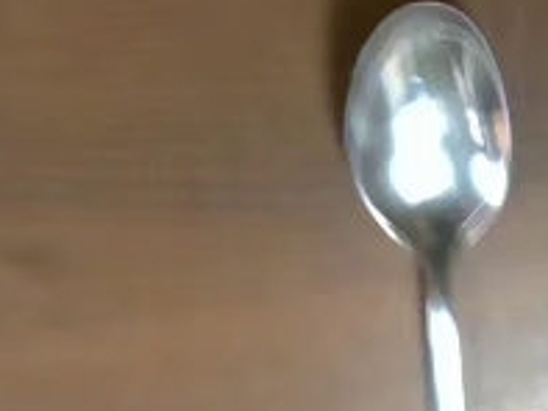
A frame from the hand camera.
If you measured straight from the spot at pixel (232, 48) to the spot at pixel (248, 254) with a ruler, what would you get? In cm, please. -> 5.4 cm
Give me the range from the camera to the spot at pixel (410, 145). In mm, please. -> 235 mm
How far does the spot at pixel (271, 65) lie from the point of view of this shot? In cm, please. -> 23.7 cm
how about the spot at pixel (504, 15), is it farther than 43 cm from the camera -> No
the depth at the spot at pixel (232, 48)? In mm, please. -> 237 mm
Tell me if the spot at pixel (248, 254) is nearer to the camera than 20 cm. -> No
